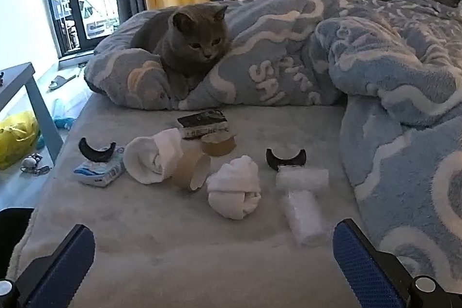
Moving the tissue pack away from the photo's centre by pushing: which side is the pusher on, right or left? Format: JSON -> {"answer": "right"}
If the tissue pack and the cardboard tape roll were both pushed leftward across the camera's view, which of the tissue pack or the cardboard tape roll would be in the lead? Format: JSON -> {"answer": "the tissue pack"}
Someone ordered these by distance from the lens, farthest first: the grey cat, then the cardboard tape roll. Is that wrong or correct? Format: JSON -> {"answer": "correct"}
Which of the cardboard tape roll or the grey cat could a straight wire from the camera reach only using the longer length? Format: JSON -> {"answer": "the grey cat"}
